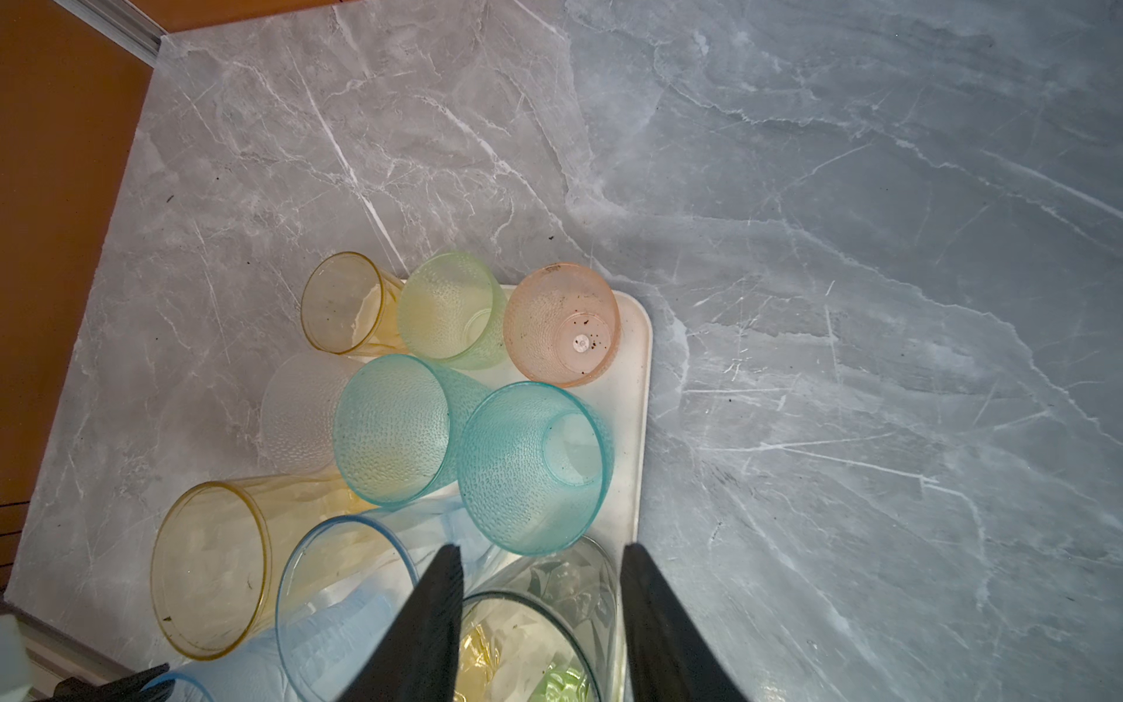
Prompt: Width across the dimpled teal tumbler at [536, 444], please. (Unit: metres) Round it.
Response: 0.08 metres

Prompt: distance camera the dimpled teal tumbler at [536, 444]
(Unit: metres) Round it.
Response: 0.20 metres

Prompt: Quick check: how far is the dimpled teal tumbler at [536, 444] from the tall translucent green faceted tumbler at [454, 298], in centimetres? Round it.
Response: 11 centimetres

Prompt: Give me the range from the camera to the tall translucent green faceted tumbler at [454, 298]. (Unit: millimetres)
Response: 263 millimetres

